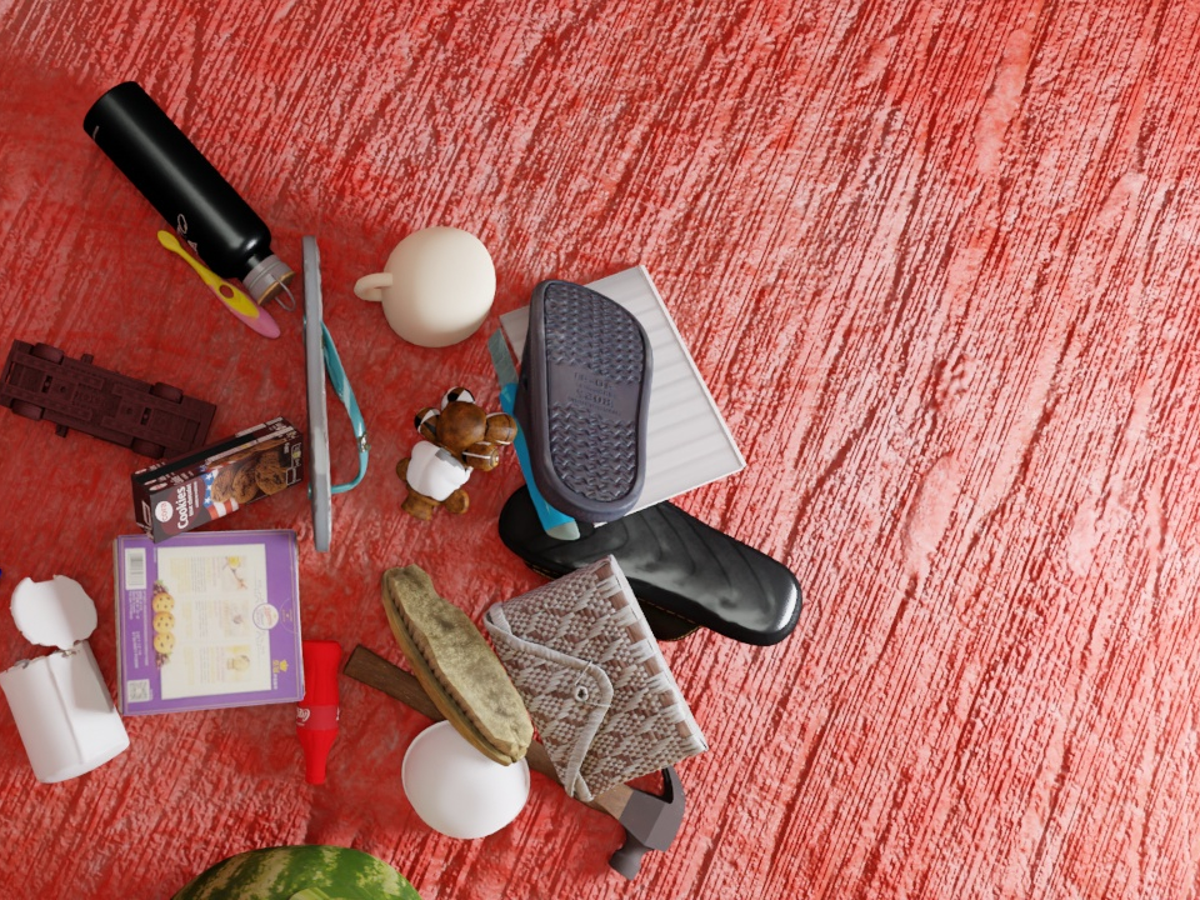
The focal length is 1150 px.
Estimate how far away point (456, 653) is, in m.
0.942
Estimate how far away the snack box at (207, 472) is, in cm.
93.9
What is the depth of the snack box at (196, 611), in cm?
94.0
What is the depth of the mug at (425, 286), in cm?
97.6
